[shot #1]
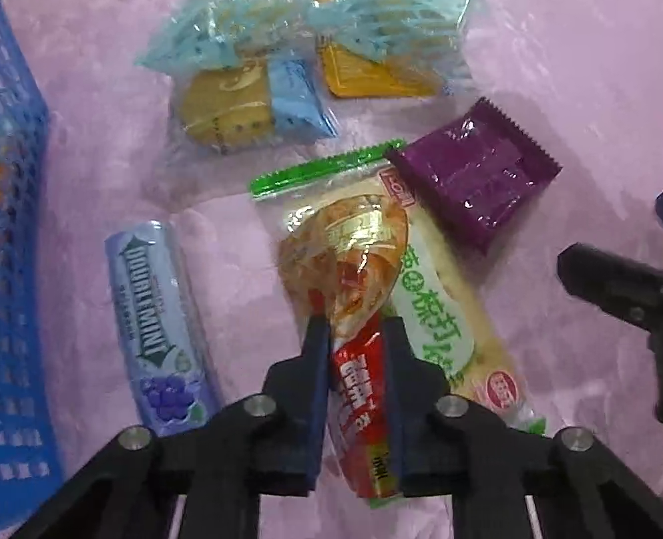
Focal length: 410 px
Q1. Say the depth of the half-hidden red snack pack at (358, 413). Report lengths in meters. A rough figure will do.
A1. It's roughly 0.11 m from the lens.

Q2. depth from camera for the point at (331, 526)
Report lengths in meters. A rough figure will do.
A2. Depth: 0.13 m.

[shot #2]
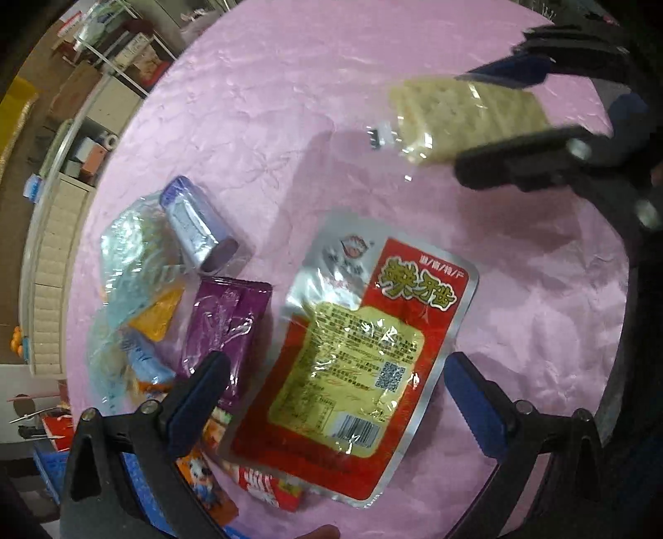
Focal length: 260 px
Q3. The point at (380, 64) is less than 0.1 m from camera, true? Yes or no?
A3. no

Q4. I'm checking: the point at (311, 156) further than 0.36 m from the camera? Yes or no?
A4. no

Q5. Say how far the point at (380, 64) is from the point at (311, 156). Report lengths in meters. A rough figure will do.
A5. 0.13 m

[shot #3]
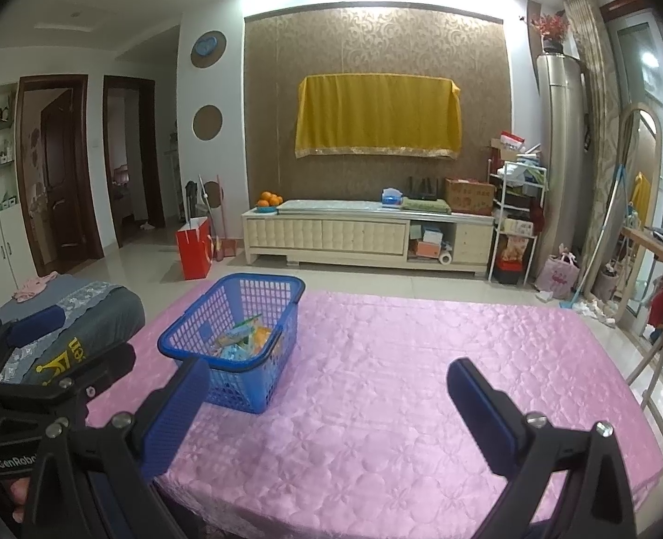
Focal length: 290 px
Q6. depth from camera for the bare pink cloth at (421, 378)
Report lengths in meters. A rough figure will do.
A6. 0.45 m.

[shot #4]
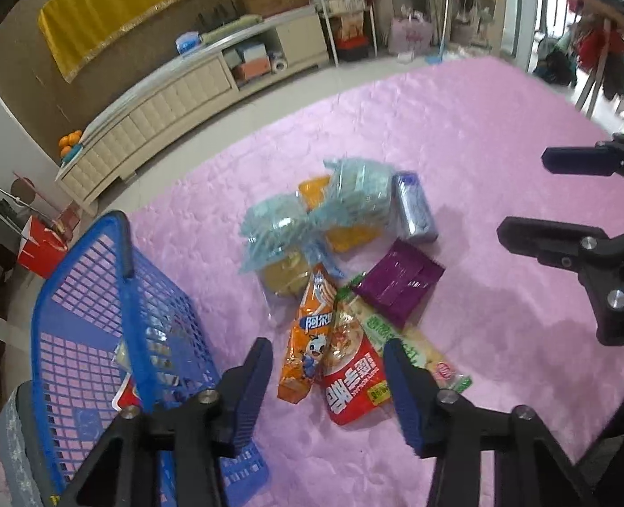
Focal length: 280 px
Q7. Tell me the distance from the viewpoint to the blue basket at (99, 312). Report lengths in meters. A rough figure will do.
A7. I'd say 0.23 m.

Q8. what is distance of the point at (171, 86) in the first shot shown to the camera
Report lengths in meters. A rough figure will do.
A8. The depth is 0.20 m.

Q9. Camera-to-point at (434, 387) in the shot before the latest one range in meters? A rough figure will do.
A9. Its depth is about 0.43 m.

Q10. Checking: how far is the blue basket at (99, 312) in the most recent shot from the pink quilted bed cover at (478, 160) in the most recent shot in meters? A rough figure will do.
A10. Estimated: 0.49 m.

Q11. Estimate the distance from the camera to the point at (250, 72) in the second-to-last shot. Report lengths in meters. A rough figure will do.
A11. 1.80 m from the camera.

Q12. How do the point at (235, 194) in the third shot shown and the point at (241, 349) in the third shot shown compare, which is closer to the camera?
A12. Should be the point at (241, 349) in the third shot shown.

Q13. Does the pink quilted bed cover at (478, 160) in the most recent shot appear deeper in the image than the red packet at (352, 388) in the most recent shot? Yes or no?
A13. yes

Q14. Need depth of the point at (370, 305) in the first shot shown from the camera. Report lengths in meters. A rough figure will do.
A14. Depth: 0.13 m.

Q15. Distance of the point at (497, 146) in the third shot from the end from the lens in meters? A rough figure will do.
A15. It's about 0.06 m away.

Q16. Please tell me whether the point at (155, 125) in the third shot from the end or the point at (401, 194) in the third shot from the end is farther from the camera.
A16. The more distant is the point at (155, 125) in the third shot from the end.

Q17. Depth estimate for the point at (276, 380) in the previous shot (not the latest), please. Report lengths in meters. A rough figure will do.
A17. It's 0.43 m away.

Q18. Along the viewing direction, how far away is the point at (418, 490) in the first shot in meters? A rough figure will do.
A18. I'd estimate 0.07 m.

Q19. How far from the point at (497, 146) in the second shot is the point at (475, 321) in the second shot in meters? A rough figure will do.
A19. It comes to 0.10 m.

